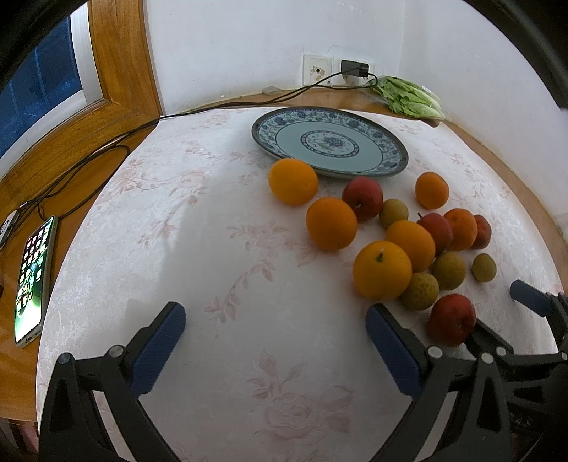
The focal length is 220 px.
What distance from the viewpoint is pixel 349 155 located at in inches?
8.12

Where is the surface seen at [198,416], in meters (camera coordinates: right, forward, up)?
(-0.037, 0.076, -0.085)

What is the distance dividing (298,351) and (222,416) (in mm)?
52

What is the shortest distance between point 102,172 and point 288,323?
30.9 centimetres

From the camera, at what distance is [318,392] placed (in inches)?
3.40

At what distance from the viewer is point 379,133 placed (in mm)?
231

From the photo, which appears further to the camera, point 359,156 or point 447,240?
point 359,156

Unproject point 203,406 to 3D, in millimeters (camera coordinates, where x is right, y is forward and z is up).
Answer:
(-35, 80, -80)

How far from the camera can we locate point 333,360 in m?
0.096

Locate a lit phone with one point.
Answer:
(34, 281)

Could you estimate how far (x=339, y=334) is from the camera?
0.344 feet

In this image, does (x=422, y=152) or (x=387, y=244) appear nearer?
(x=387, y=244)

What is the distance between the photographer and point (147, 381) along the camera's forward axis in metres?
0.062

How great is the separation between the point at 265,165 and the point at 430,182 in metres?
0.154

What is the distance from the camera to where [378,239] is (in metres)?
0.144

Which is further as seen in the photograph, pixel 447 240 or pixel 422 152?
pixel 422 152

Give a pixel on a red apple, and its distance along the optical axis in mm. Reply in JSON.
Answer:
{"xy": [452, 319], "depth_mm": 83}

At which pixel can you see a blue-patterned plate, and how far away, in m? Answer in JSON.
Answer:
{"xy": [398, 161], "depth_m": 0.189}

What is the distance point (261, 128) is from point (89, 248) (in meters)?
0.214

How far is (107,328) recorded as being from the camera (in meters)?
0.100
